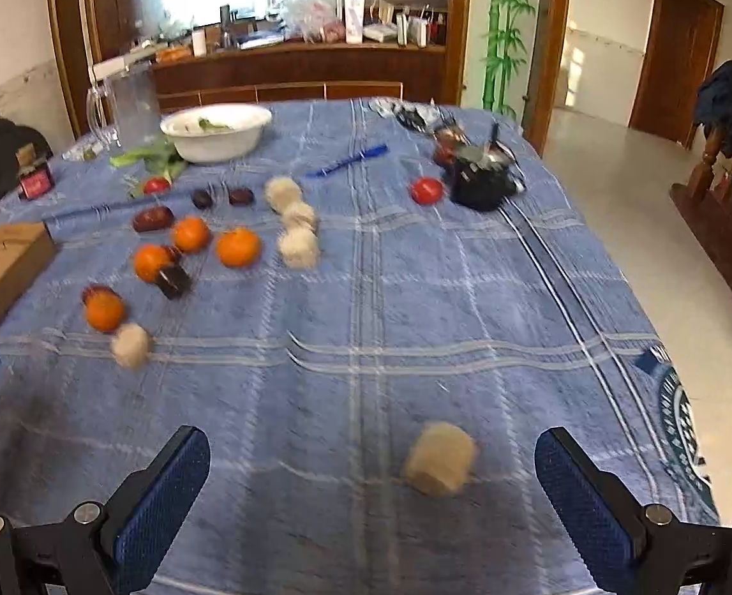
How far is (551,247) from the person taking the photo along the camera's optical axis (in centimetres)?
31.5

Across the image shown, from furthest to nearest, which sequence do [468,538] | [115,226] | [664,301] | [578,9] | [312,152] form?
[578,9] → [664,301] → [312,152] → [115,226] → [468,538]

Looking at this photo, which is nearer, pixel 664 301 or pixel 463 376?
pixel 463 376

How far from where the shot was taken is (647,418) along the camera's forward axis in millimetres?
181

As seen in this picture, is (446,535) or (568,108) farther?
(568,108)

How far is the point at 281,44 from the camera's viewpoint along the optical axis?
89.1 centimetres

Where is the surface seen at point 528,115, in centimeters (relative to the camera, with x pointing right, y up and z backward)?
(46.0, 52.4, -96.6)

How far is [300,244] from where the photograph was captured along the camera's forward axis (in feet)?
0.990

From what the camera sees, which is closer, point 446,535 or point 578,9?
point 446,535

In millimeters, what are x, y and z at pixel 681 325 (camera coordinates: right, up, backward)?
(1398, -105, -1319)

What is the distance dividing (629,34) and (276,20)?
4.047 m

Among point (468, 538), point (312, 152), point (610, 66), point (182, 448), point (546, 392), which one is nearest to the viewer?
point (182, 448)

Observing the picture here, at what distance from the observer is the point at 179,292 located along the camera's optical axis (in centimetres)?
28.3

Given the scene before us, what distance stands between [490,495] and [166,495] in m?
0.159

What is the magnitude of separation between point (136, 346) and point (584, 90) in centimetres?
461.4

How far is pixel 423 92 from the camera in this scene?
92.7 cm

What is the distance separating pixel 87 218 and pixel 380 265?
1.217 ft

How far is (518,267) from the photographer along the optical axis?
310 millimetres

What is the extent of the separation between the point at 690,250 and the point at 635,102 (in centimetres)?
264.0

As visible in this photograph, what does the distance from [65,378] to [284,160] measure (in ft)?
1.169

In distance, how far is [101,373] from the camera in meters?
0.230

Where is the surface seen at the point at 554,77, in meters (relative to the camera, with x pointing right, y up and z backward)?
(0.483, 0.578, -0.817)

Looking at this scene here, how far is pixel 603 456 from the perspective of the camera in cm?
16.9
